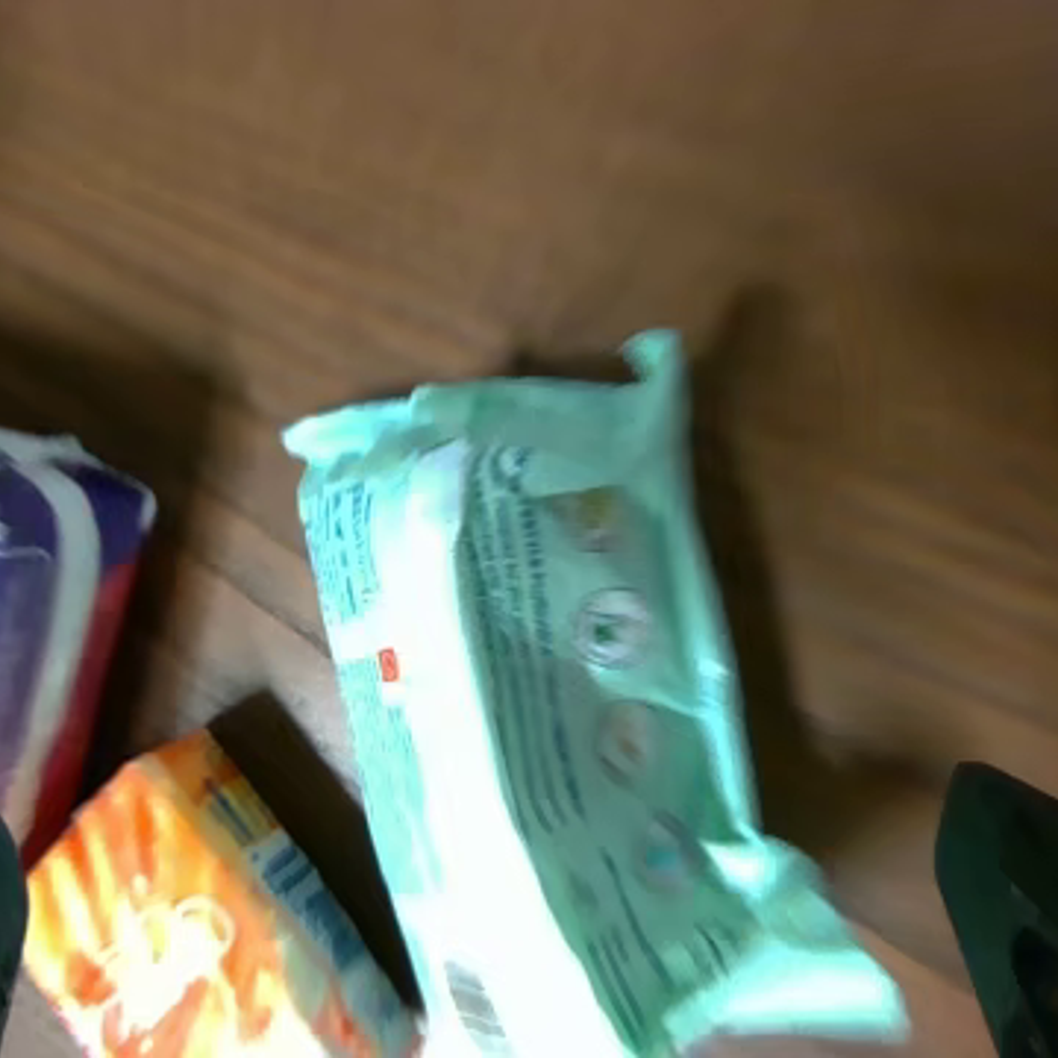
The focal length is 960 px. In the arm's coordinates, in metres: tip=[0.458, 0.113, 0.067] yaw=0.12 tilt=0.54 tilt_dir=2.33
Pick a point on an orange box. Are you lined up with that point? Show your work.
Orange box: pixel (195, 956)
Where the gripper would land: (550, 771)
Gap right in the picture ≈ -0.066 m
Gap up in the picture ≈ -0.041 m
Picture right, in the arm's axes = (cos(yaw), sin(yaw)) = (cos(0.12), sin(0.12)) = (0.993, 0.120)
Picture up, in the arm's axes = (-sin(yaw), cos(yaw)) = (-0.120, 0.993)
Move = gap right × picture right + gap up × picture up = -0.066 × (0.993, 0.120) + (-0.041) × (-0.120, 0.993) = (-0.061, -0.049) m
Target = tip + move = (0.458, 0.113) + (-0.061, -0.049) = (0.397, 0.064) m
Length of the move = √((-0.061)² + (-0.049)²) = 0.078 m
Lined up (within 0.02 m)? 0.078 ≥ 0.02, so no
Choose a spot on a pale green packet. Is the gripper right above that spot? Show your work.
Pale green packet: pixel (624, 930)
Where the gripper would land: (550, 771)
Gap right in the picture ≈ 0.009 m
Gap up in the picture ≈ -0.023 m
Picture right, in the arm's axes = (cos(yaw), sin(yaw)) = (cos(0.12), sin(0.12)) = (0.993, 0.120)
Picture up, in the arm's axes = (-sin(yaw), cos(yaw)) = (-0.120, 0.993)
Move = gap right × picture right + gap up × picture up = 0.009 × (0.993, 0.120) + (-0.023) × (-0.120, 0.993) = (0.012, -0.022) m
Target = tip + move = (0.458, 0.113) + (0.012, -0.022) = (0.470, 0.091) m
Length of the move = √(0.012² + (-0.022)²) = 0.025 m
Lined up (within 0.02 m)? 0.025 ≥ 0.02, so no
